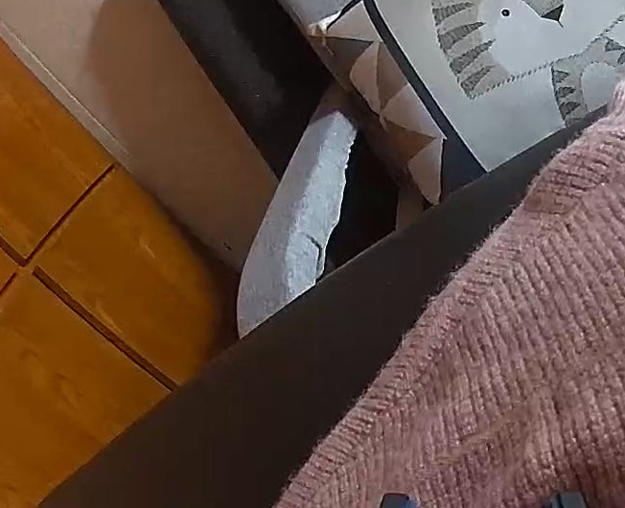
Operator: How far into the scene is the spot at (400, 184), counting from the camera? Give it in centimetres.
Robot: 76.1 centimetres
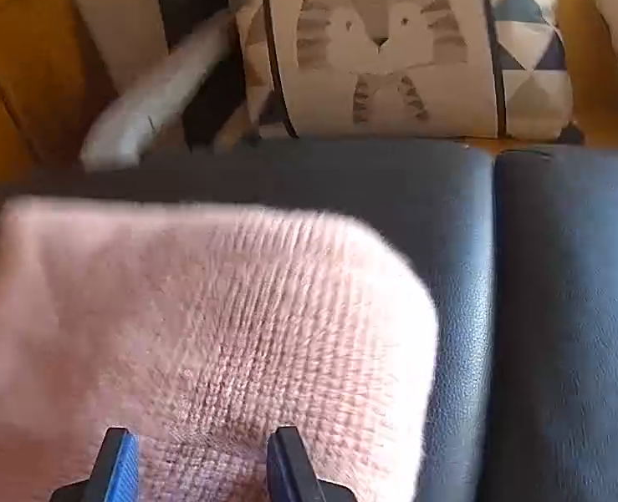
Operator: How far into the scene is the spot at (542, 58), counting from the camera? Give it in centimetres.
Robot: 62.7 centimetres
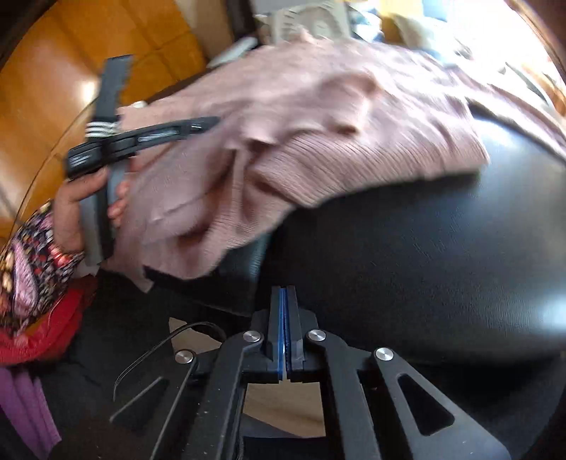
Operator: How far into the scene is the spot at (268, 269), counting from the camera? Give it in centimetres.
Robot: 16.6 centimetres
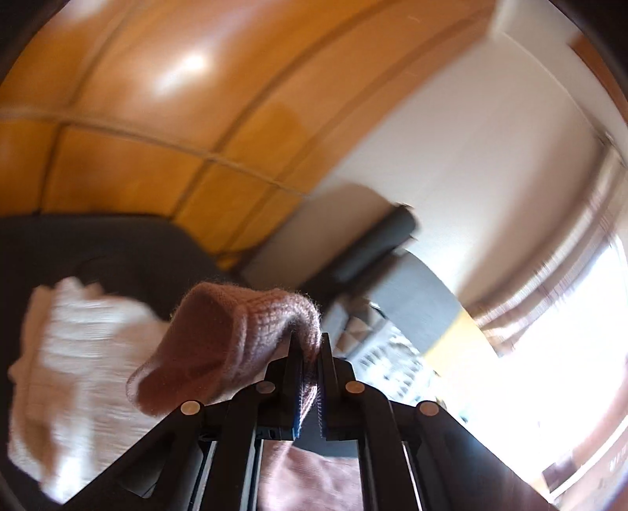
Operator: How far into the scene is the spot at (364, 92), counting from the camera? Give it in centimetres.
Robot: 69.9 centimetres
